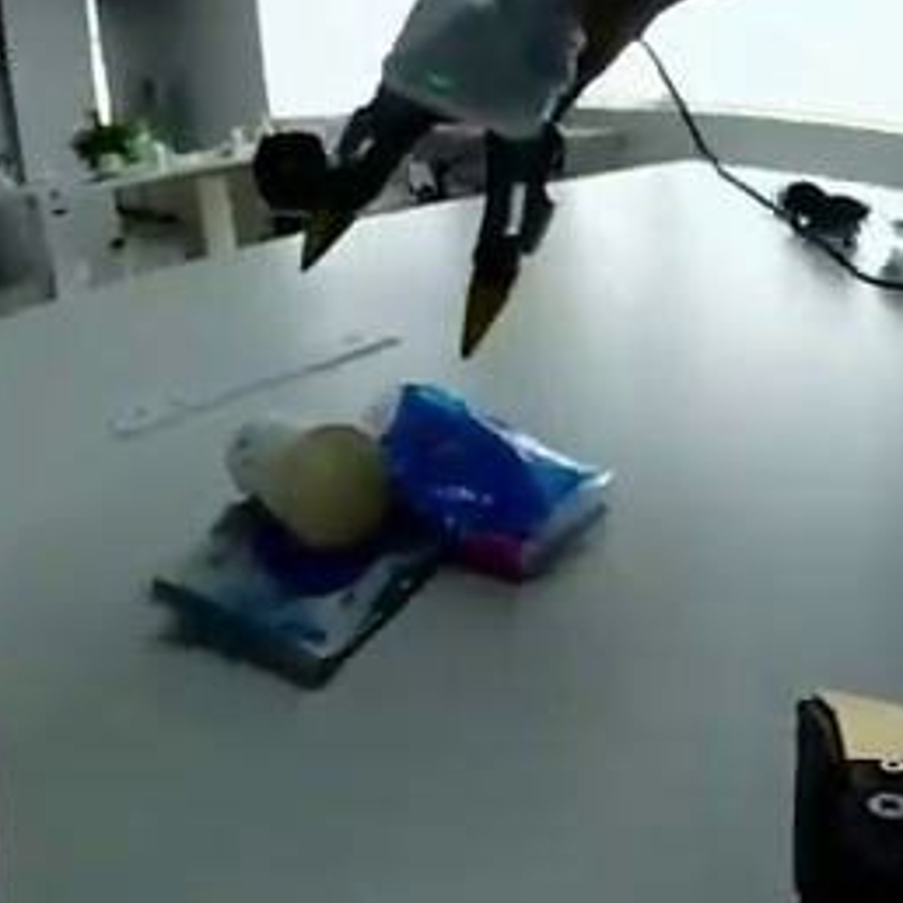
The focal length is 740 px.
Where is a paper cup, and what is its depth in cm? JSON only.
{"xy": [316, 474], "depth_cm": 38.8}
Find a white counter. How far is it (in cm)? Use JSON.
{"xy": [719, 589], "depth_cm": 34.9}
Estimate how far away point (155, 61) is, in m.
5.569
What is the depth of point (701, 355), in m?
0.634
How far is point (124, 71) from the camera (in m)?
5.992
